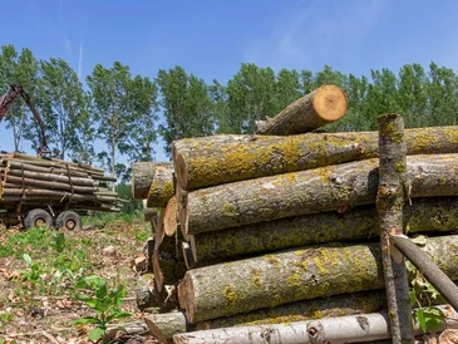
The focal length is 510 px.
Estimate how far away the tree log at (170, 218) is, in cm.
345.8
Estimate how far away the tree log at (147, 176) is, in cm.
376.4
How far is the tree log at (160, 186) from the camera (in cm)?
364.3
